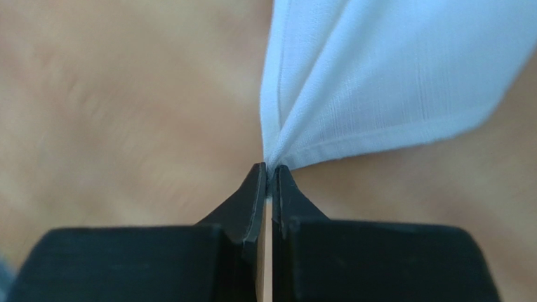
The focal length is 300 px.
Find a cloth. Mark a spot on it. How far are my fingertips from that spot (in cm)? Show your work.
Where the fingertips would meet: at (267, 171), depth ~ 14.9 cm
Cloth: at (401, 46), depth ~ 12.5 cm
Forward = object depth - fingertip depth = 12.5 - 14.9 = -2.4 cm
Right of the fingertips ~ 5.6 cm
Down from the fingertips ~ -5.5 cm
Straight-line distance = sqrt(forward**2 + right**2 + down**2) = sqrt((-2.4)**2 + 5.6**2 + (-5.5)**2) = 8.2 cm
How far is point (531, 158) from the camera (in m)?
0.126
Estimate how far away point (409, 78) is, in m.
0.128
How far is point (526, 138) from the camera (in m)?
0.124
